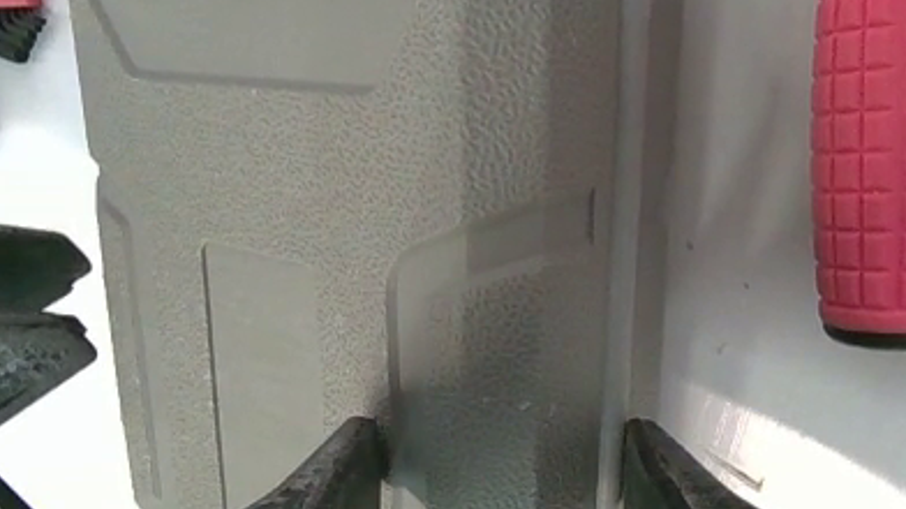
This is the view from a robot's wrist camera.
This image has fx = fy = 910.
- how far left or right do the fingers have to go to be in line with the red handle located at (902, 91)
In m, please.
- 0.051 m to the right or so.
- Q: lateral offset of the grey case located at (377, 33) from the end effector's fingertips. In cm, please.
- About 1.8 cm to the left.
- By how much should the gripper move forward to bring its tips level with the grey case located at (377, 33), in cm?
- Roughly 3.5 cm ahead of the tips.
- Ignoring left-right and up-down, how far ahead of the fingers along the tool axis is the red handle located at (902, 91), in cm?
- Estimated 1.4 cm.
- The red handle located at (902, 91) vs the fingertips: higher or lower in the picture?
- The red handle located at (902, 91) is higher in the picture.
